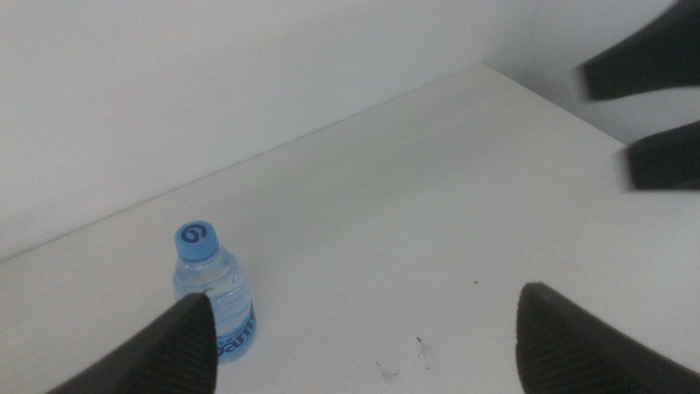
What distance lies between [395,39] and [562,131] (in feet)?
0.94

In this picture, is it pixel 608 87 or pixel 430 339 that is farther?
pixel 430 339

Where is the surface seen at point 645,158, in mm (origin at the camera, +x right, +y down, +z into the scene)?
(110, -15, 186)

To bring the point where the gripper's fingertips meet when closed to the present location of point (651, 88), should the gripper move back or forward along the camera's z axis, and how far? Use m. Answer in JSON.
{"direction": "forward", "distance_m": 0.131}

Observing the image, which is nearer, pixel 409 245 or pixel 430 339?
pixel 430 339

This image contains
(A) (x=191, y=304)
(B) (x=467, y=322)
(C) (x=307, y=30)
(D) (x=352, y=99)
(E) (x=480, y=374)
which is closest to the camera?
(A) (x=191, y=304)

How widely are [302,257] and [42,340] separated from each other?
284 mm

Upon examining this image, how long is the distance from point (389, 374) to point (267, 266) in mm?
195

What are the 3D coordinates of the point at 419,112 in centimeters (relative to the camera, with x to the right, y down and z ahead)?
(11.1, -13.7, 79.7)

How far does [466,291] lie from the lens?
551mm

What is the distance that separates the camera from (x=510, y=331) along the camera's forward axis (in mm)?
516

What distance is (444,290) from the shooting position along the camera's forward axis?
1.816ft

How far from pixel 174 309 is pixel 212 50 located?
534 mm

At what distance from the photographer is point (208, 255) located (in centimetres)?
38.7

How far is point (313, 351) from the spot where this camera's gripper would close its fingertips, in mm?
406

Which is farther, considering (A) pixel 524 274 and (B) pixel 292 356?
(A) pixel 524 274

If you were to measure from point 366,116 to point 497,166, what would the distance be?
0.729 feet

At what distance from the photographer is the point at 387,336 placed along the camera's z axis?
20.25 inches

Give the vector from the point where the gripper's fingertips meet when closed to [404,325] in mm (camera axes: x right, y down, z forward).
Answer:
(52, 104, 404)

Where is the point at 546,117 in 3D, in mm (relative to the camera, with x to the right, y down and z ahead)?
(304, -124, 772)

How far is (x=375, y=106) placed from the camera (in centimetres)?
81.1

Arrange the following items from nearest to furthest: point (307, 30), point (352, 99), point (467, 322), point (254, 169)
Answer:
point (467, 322)
point (307, 30)
point (254, 169)
point (352, 99)

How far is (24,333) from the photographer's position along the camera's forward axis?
0.52 metres

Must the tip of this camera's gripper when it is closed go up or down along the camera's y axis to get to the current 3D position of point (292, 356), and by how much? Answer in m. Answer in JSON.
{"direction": "down", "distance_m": 0.129}

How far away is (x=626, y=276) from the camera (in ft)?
1.85

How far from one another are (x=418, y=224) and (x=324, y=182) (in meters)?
0.15

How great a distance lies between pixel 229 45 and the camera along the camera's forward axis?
0.59 m
